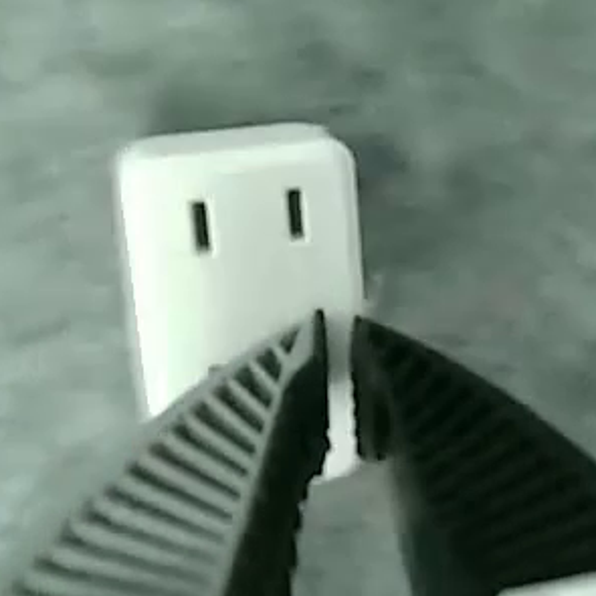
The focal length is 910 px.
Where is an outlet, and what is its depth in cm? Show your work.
Location: (239, 219)
Opposite edges: (130, 311), (362, 296)
Apparent size = sqrt((362 - 130)**2 + (311 - 296)**2) = 232 px
True size ~ 3.2 cm
Distance = focal length * true size / apparent size = 910 * 3.2 / 232 = 12.6 cm
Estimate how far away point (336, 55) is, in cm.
13.4
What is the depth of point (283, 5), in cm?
13.2
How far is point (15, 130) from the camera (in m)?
0.133
